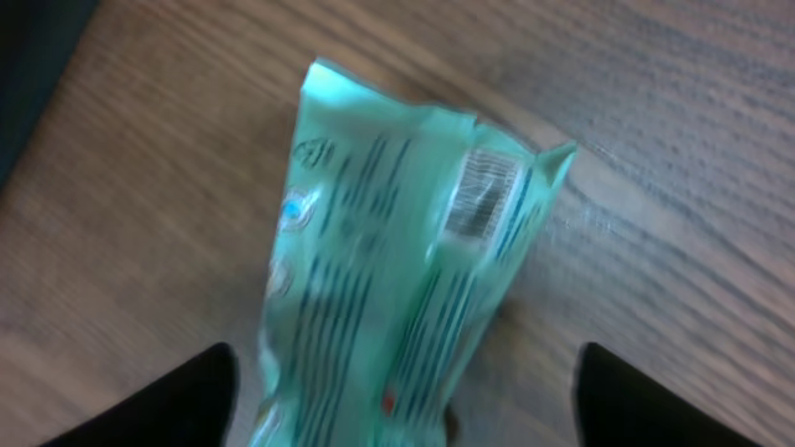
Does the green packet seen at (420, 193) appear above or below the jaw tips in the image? above
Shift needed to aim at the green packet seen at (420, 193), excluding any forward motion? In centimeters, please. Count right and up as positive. (0.6, 3.4)
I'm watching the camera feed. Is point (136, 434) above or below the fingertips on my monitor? below
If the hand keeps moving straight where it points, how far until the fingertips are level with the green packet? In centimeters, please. 2.6
